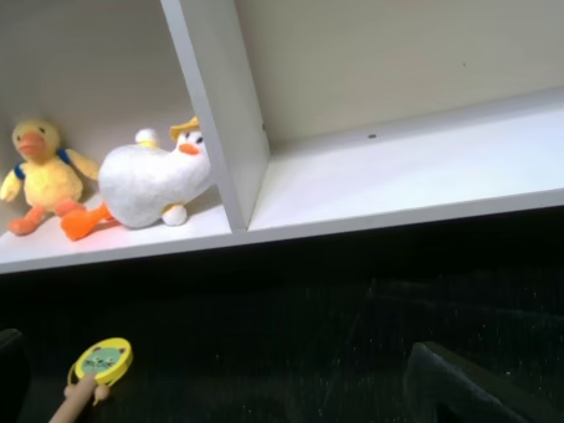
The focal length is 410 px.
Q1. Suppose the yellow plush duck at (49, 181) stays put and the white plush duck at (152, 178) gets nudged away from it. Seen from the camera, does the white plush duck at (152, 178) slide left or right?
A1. right

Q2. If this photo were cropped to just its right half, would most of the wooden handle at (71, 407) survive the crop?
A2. no

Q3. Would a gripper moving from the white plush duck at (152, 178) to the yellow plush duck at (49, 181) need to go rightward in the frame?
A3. no

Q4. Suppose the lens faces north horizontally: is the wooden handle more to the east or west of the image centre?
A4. west

